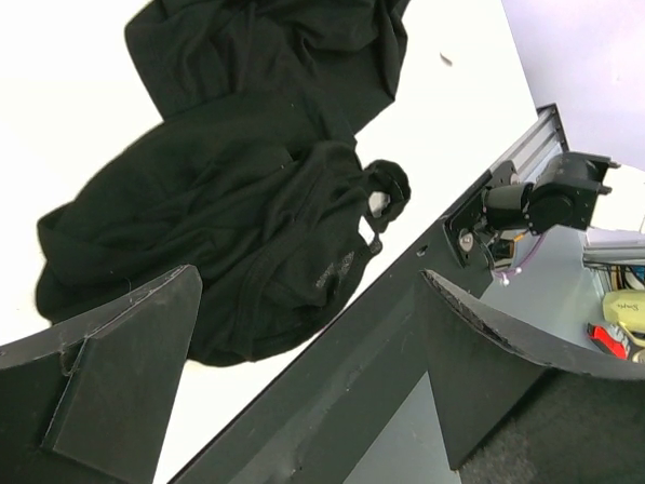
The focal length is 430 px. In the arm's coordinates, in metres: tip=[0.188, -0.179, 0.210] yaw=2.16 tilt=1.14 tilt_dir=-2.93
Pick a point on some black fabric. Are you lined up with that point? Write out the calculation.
Black fabric: at (249, 189)
Spot straight below the gripper: (141, 277)
Offset right in the picture ≈ 0.048 m
Offset up in the picture ≈ 0.061 m
Picture right, in the arm's axes = (cos(yaw), sin(yaw)) = (cos(2.16), sin(2.16)) = (-0.556, 0.831)
Picture up, in the arm's axes = (-sin(yaw), cos(yaw)) = (-0.831, -0.556)
Move = offset right × picture right + offset up × picture up = 0.048 × (-0.556, 0.831) + 0.061 × (-0.831, -0.556) = (-0.077, 0.006) m
New position = tip + move = (0.188, -0.179) + (-0.077, 0.006) = (0.111, -0.173) m
Length of the move = √((-0.077)² + 0.006²) = 0.077 m
Lined up (within 0.02 m)? 0.077 ≥ 0.02, so no
